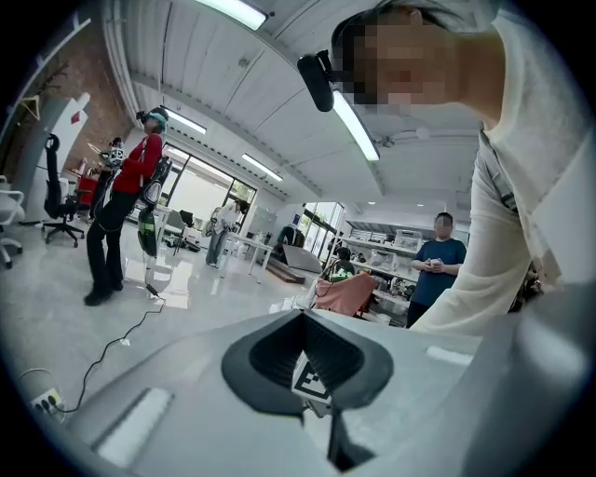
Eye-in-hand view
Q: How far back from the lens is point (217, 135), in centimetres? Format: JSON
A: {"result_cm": 283.6}
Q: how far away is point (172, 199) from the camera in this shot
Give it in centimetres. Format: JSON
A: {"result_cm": 345.2}
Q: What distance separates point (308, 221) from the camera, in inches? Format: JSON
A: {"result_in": 250.8}
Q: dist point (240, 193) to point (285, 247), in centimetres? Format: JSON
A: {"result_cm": 262.7}
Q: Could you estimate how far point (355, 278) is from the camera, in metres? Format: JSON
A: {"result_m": 1.542}
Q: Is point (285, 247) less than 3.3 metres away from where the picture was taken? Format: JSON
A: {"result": false}
